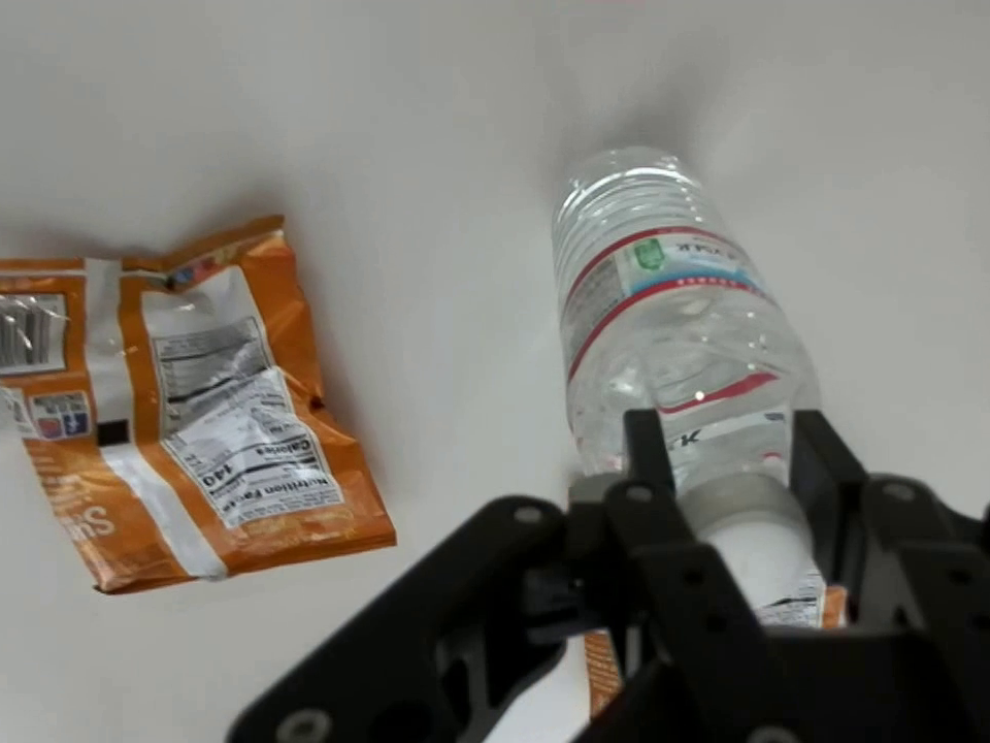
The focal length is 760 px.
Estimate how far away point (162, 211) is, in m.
0.308
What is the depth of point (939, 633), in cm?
8.7
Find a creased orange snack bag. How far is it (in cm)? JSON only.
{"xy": [201, 467], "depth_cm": 31.3}
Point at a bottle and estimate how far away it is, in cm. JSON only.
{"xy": [683, 347], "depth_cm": 18.1}
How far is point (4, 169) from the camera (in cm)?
29.9
